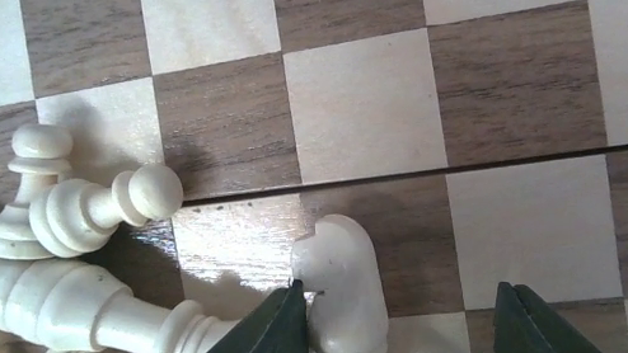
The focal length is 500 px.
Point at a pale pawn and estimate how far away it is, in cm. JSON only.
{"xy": [42, 146], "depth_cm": 10.3}
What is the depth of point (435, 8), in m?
0.098
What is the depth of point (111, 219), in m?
0.100
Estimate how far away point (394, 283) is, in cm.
10.3
